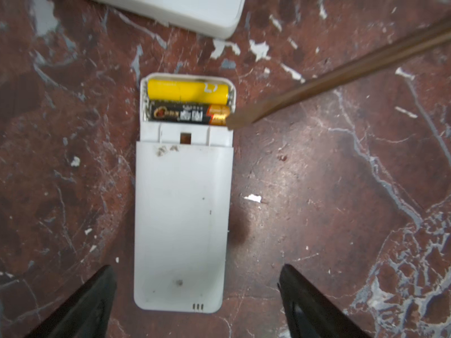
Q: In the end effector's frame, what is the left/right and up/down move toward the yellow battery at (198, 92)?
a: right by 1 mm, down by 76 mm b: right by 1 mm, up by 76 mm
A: b: right by 1 mm, up by 76 mm
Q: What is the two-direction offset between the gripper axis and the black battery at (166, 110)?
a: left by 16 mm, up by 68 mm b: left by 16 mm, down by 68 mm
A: a: left by 16 mm, up by 68 mm
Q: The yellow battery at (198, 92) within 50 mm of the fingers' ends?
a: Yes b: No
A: b: No
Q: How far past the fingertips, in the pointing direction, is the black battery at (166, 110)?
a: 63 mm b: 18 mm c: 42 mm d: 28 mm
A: c: 42 mm
